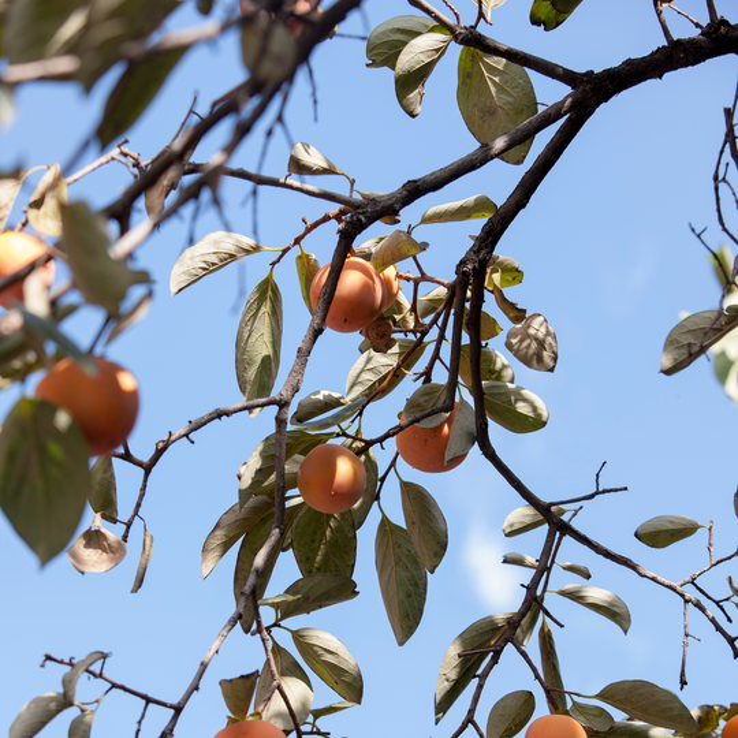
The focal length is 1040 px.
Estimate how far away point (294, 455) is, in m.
0.949
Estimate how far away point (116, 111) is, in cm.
56.0
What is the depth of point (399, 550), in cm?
101.0
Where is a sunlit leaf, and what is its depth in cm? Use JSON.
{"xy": [399, 578], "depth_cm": 99.3}
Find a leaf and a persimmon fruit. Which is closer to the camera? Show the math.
Leaf: at (260, 340), depth ≈ 99.7 cm
Persimmon fruit: at (94, 401), depth ≈ 60.4 cm
Comparison: 60.4 < 99.7
Closer: persimmon fruit
